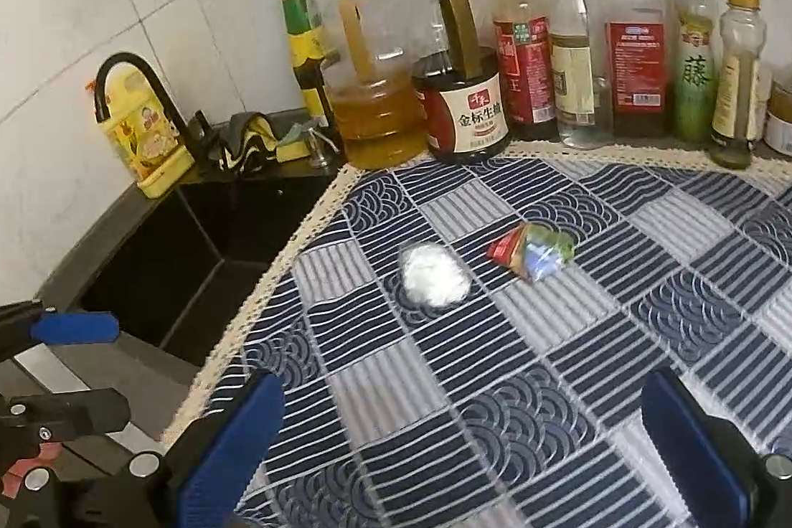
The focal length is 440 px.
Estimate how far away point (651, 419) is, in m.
0.101
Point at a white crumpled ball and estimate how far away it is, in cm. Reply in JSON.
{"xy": [435, 276], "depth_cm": 32.7}
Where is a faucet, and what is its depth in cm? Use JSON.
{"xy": [166, 103], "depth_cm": 58.5}
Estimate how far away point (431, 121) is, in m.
0.479
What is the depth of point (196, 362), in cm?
62.6
